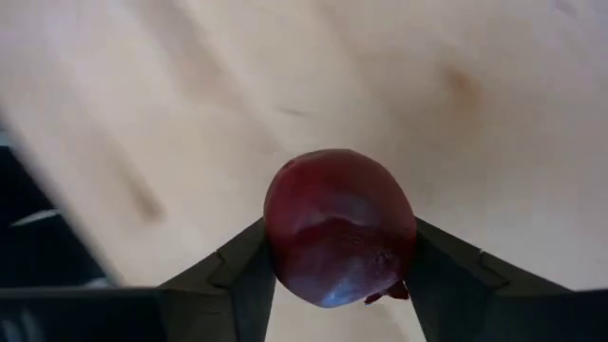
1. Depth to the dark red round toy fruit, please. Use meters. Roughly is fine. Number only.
0.08
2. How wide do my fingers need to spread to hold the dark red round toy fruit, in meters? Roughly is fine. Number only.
0.04
